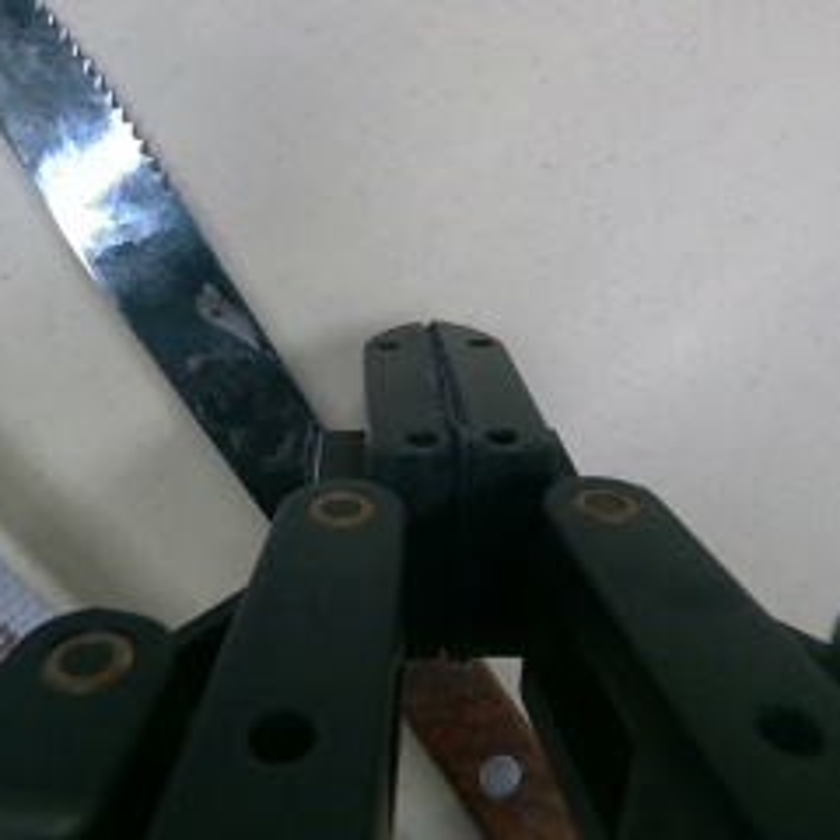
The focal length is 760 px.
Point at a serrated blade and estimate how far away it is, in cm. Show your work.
Position in the image: (106, 194)
Edge pixels: (86, 263), (181, 203)
Size in the image = sqrt((181 - 86)^2 + (263 - 203)^2) = 112 px
Actual size ≈ 1.5 cm
Distance from the camera = focal length * actual size / size in the image = 760 * 1.5 / 112 = 10.2 cm
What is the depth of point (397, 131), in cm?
10.8
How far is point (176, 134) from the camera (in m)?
0.105
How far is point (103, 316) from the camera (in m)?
0.105
